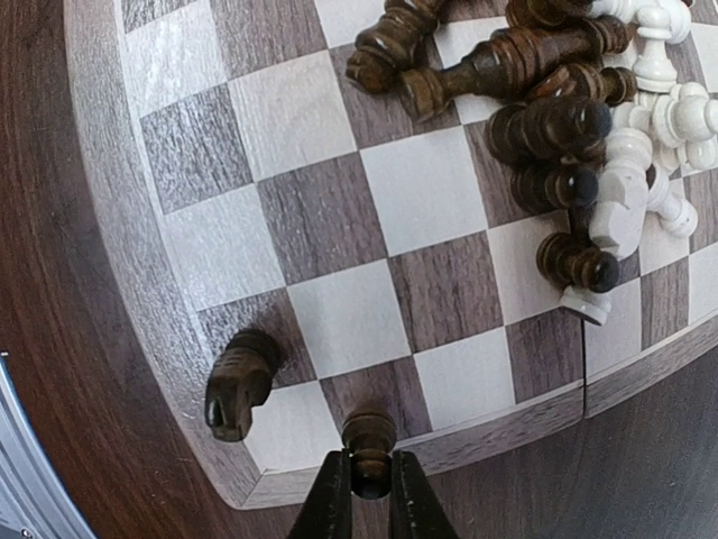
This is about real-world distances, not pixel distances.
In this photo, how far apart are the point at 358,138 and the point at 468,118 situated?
0.032 meters

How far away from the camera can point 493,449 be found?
121mm

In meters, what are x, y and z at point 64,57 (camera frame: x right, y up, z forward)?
(-0.125, 0.087, 0.108)

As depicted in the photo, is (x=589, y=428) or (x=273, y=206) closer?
(x=273, y=206)

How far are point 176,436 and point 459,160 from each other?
15.6 centimetres

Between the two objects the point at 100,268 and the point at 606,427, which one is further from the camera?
the point at 606,427

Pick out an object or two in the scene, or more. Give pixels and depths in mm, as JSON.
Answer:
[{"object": "board", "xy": [219, 241], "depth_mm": 103}, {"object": "dark knight", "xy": [239, 385], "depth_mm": 79}]

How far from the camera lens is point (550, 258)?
10.2cm

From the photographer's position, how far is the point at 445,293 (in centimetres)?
10.8

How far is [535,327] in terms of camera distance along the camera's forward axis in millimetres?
112

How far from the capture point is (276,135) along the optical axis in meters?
0.098

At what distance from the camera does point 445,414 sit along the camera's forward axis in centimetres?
11.7

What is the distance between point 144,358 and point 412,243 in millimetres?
116

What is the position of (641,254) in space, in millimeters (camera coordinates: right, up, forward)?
(97, 4, 110)

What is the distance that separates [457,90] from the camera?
0.086 meters

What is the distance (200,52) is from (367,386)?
112mm

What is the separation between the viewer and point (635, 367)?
0.389 feet

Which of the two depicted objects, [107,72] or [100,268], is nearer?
[107,72]
